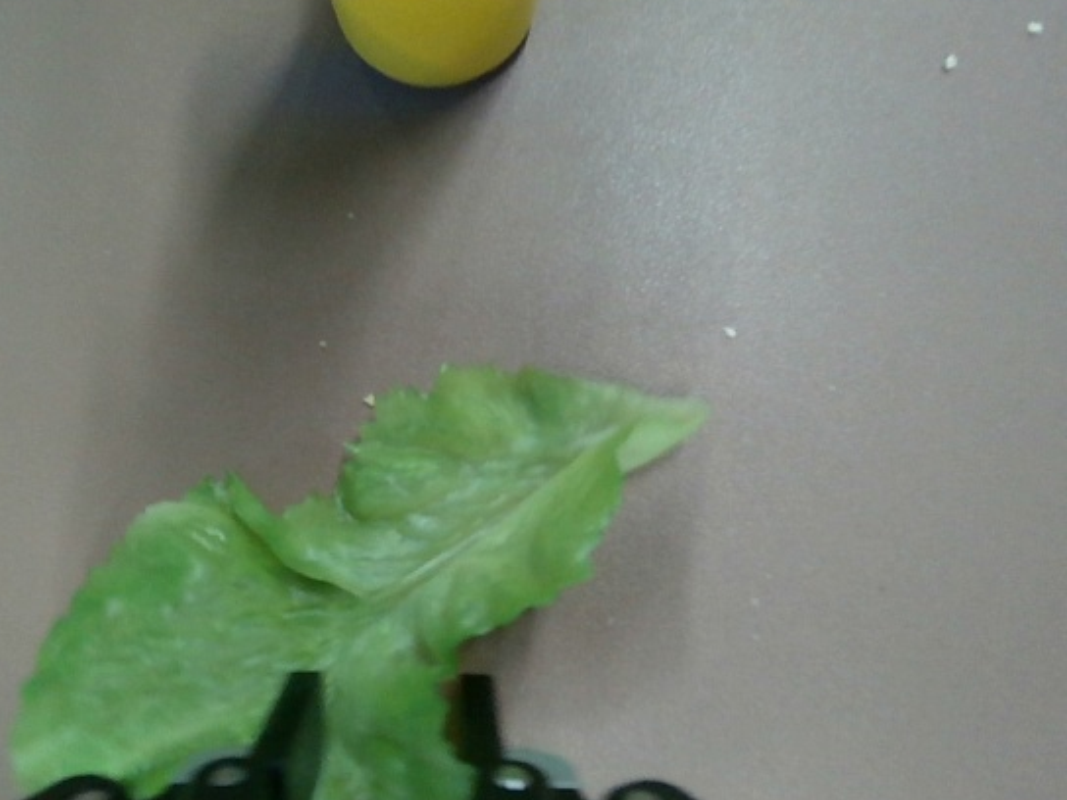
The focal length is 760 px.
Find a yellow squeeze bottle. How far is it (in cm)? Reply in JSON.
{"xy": [428, 28], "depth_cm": 15.1}
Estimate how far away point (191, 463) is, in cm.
17.4
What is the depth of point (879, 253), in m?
0.167
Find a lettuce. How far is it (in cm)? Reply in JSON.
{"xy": [471, 504], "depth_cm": 15.5}
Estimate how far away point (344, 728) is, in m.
0.144
